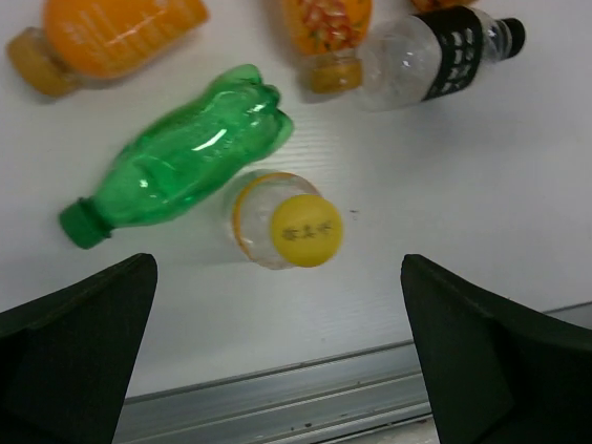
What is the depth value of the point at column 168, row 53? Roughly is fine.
~0.29 m
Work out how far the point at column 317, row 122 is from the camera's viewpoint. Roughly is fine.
~0.32 m
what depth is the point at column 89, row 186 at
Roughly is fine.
~0.28 m
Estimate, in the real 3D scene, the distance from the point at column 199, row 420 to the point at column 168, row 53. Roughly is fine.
~0.28 m
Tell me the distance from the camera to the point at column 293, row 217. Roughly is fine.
~0.17 m
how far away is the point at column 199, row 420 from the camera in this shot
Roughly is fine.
~0.32 m
